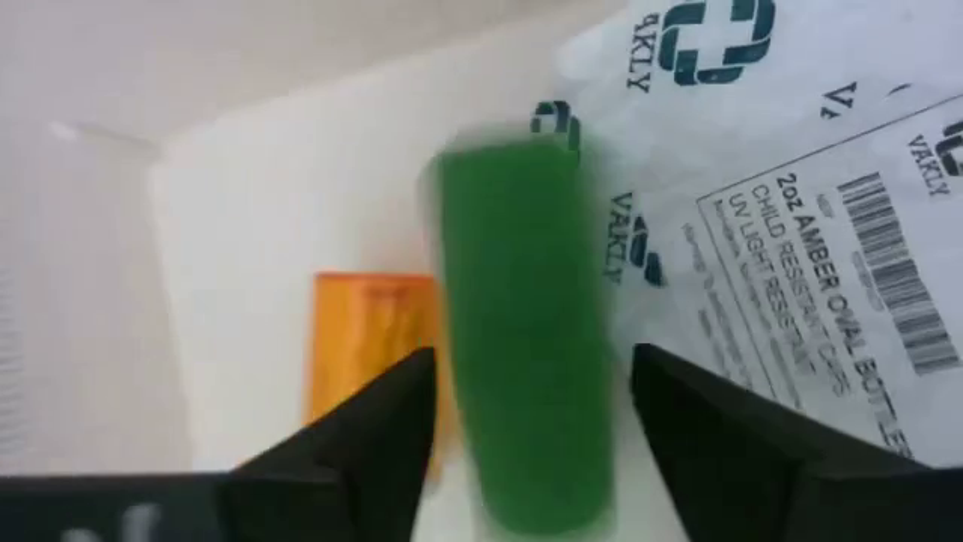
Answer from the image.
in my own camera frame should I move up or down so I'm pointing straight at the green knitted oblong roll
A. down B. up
B
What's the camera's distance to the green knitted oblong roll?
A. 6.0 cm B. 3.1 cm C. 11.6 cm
C
